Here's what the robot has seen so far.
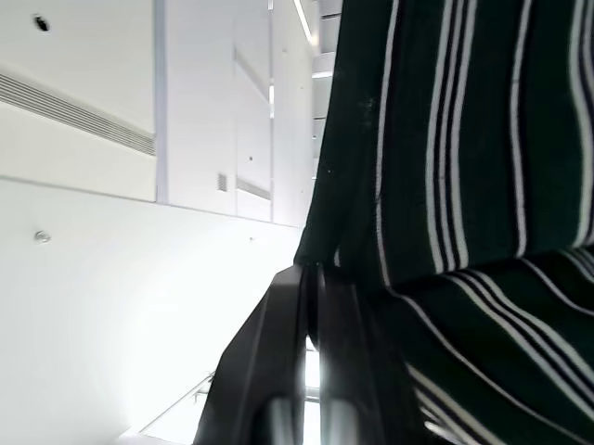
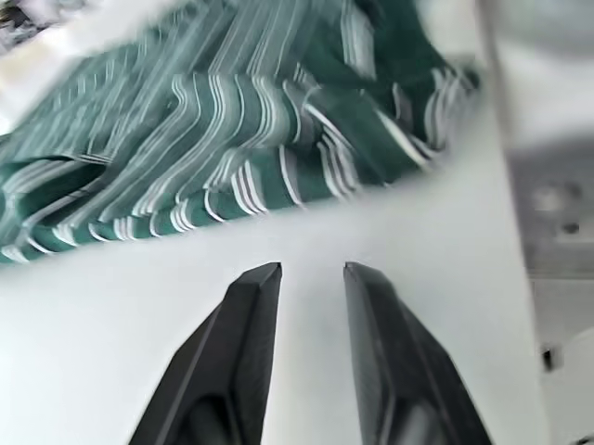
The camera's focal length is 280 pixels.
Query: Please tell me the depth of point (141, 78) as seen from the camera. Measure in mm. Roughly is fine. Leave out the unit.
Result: 270
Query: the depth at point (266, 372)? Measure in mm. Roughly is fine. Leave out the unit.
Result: 74
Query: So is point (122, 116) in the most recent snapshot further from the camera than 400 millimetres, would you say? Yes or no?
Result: No.
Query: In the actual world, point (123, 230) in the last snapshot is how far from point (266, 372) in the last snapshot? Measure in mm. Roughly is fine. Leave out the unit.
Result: 145
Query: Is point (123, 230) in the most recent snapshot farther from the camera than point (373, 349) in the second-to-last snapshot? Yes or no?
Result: Yes.
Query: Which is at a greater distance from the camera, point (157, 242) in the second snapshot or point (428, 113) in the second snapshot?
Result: point (157, 242) in the second snapshot
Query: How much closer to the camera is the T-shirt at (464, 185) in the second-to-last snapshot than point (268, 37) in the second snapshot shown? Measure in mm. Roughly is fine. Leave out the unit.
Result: 102
